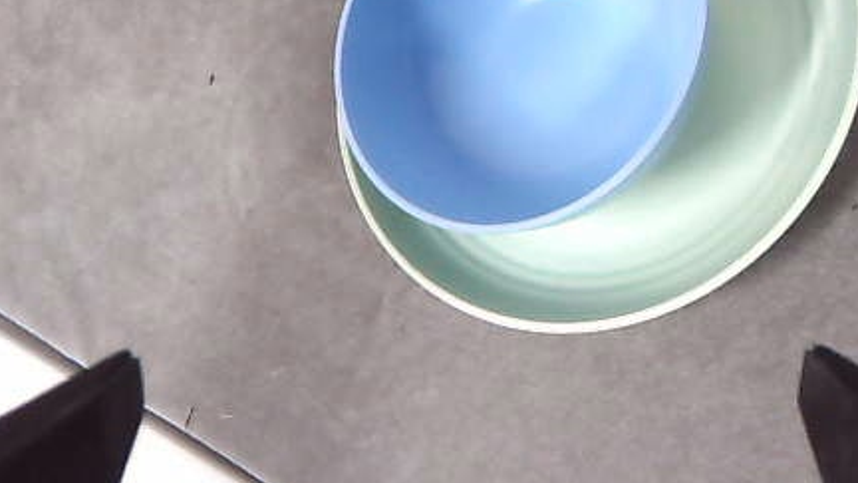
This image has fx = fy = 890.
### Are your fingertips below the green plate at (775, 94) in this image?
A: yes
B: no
A: yes

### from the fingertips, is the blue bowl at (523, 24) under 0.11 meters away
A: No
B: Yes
A: No

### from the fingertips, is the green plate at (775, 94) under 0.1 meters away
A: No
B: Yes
A: No

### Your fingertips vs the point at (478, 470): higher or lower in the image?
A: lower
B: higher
B: higher

